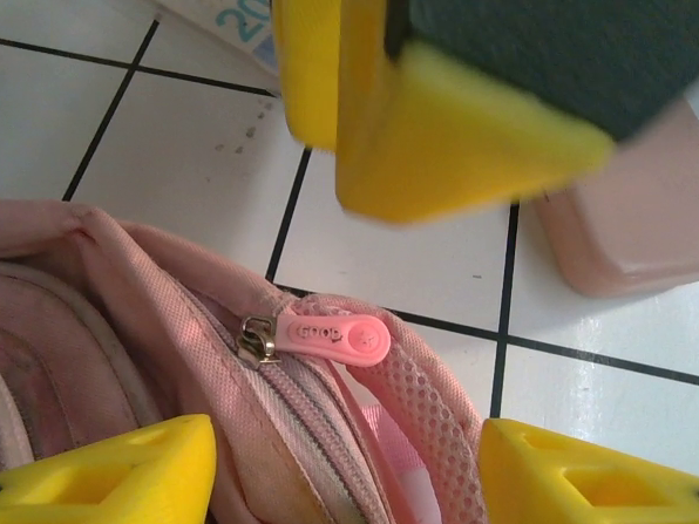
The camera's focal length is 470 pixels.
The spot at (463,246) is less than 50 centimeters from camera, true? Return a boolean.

True

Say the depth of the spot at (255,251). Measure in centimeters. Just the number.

20.2

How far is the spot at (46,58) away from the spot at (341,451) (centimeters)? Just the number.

25.3

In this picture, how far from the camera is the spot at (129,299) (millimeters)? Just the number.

126

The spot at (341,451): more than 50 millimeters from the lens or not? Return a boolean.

True

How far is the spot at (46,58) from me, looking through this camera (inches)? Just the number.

9.4

